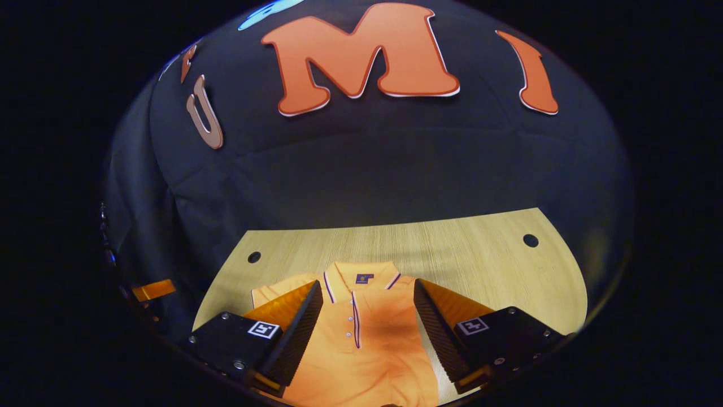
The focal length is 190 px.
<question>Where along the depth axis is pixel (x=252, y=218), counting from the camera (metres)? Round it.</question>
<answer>Depth: 0.59 metres.</answer>
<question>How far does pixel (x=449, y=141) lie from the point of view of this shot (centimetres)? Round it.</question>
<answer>About 32 centimetres.</answer>
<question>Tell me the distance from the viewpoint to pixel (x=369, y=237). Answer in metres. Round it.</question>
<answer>Its depth is about 0.51 metres.</answer>
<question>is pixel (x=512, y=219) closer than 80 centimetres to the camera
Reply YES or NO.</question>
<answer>YES.</answer>
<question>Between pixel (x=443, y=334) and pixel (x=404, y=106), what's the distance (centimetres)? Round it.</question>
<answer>Approximately 36 centimetres.</answer>
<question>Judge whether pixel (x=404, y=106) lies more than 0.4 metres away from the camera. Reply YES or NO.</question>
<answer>NO.</answer>
